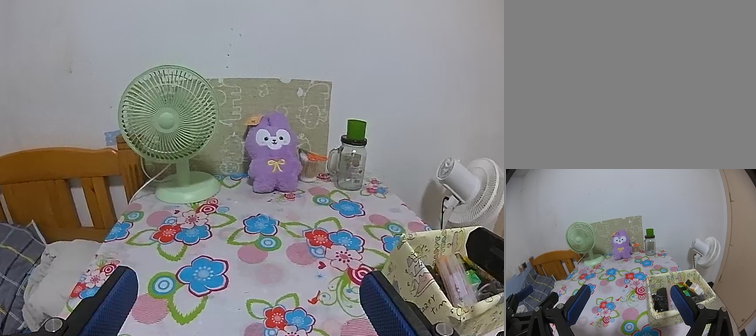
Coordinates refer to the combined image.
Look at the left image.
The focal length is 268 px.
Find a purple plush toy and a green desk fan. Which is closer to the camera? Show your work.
Purple plush toy: at (273, 153), depth ≈ 66.6 cm
Green desk fan: at (175, 132), depth ≈ 52.2 cm
Comparison: 52.2 < 66.6
Answer: green desk fan
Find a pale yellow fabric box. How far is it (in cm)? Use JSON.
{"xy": [422, 280], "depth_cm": 25.3}
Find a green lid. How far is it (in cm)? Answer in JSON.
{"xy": [356, 129], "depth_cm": 63.3}
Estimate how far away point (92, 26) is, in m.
0.582
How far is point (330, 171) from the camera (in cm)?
79.8
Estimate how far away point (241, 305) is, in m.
0.352
